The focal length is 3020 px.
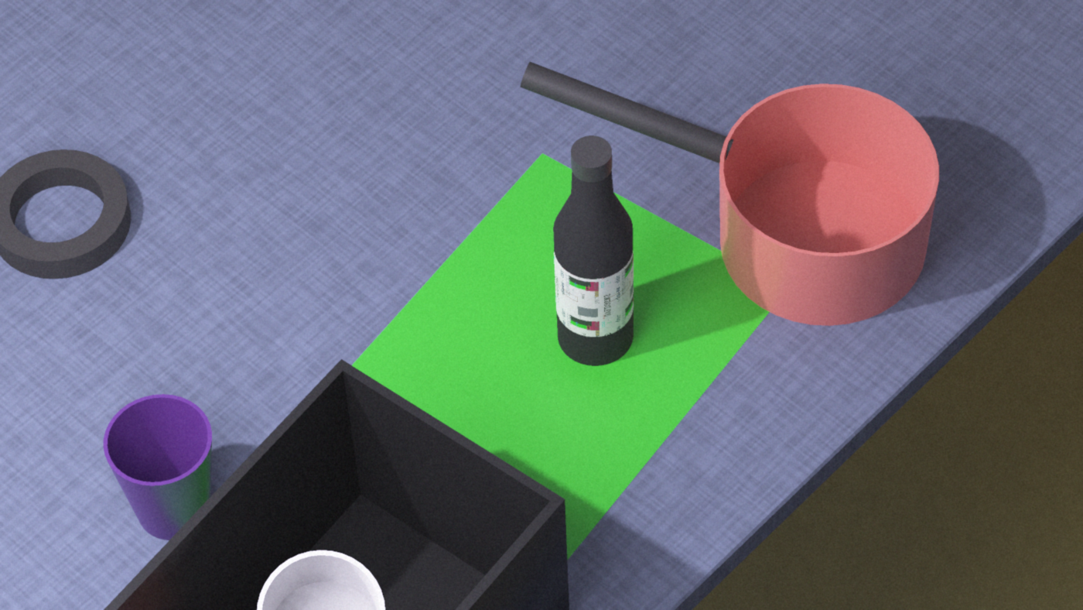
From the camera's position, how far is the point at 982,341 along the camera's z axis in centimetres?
312.0

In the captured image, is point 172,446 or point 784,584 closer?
point 172,446

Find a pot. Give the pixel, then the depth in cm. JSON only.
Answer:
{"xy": [802, 193], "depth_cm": 244.9}

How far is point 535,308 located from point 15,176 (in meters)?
0.441

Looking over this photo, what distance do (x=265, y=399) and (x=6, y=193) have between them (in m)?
0.289

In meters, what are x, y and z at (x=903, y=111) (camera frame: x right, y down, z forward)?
(0.284, -0.152, 2.378)

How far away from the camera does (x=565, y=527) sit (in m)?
2.120

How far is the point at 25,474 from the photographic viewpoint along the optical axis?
2317mm

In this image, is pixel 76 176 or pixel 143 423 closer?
pixel 143 423

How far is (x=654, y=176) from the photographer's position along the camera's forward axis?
246.9cm

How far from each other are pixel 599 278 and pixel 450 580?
25.2cm

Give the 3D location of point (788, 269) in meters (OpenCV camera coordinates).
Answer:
(0.190, -0.027, 2.326)

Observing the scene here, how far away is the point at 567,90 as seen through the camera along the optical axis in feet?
7.783

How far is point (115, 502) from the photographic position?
230.0cm

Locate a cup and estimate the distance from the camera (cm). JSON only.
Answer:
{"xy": [158, 455], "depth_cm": 228.5}

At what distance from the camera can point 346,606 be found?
213.0cm

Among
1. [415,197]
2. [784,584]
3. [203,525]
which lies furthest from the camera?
[784,584]

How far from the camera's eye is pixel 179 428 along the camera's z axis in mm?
2262

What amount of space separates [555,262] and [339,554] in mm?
341
